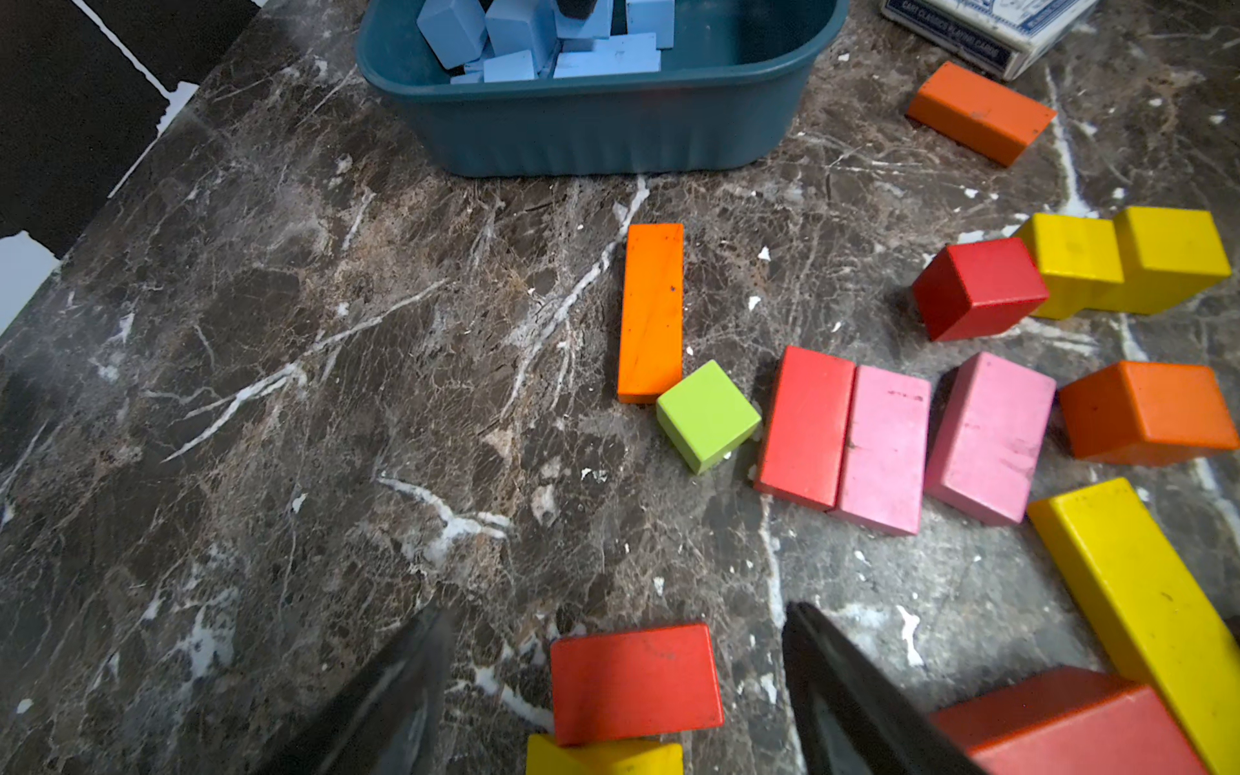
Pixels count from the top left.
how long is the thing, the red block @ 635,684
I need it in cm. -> I'd say 5.9 centimetres.
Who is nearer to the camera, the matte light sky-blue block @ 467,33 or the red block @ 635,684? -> It looks like the red block is nearer.
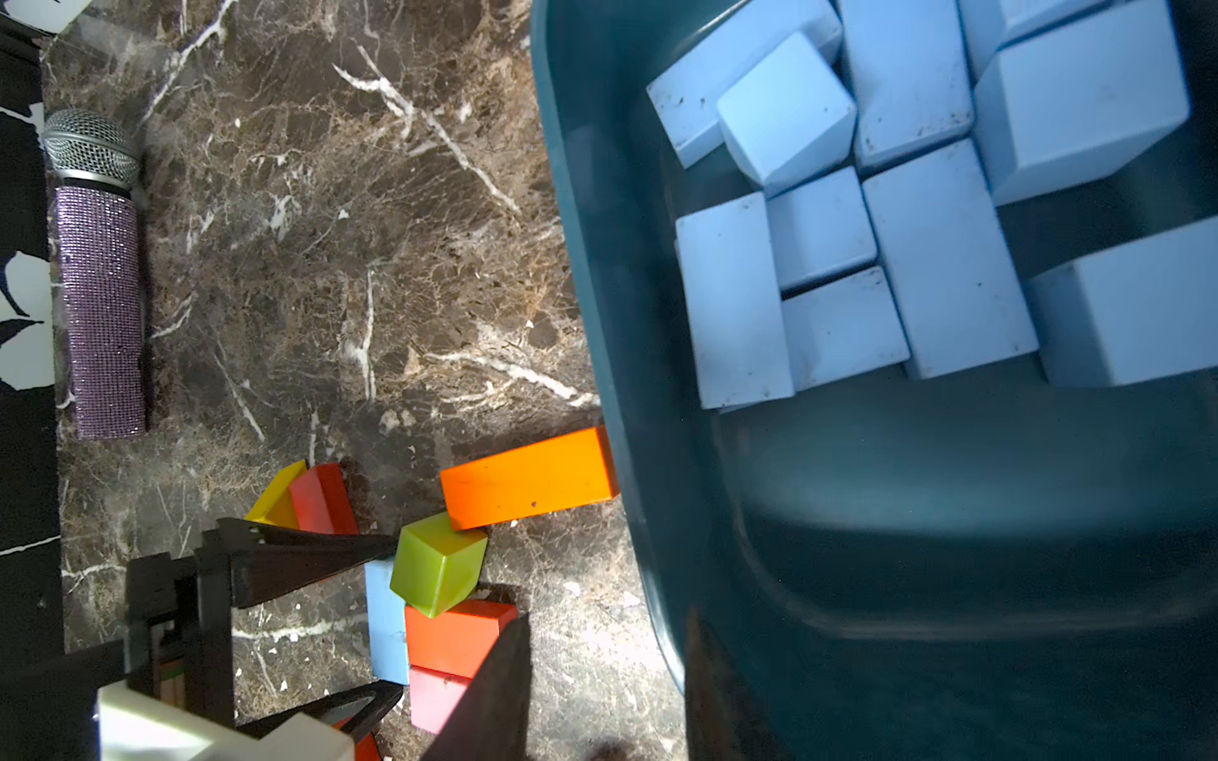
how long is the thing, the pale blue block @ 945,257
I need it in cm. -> I'd say 6.0 centimetres.
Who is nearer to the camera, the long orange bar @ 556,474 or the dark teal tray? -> It looks like the dark teal tray is nearer.
